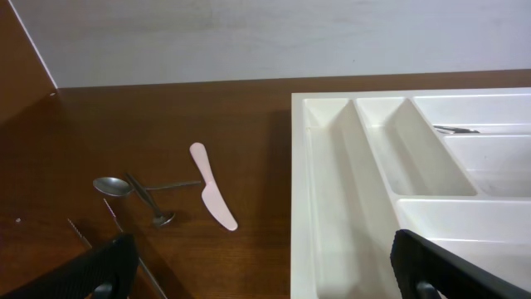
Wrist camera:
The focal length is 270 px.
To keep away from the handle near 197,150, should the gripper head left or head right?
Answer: right
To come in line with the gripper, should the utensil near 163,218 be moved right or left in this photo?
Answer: right
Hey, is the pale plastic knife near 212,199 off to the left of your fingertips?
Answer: Yes.
